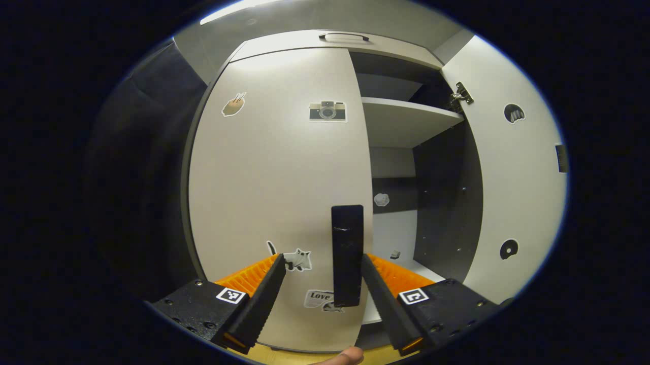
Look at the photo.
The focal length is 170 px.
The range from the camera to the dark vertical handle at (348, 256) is 14.1 cm.
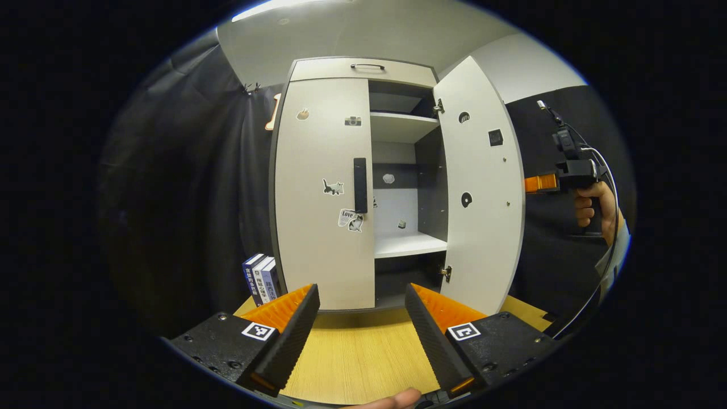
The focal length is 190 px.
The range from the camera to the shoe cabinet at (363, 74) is 43.6 cm.
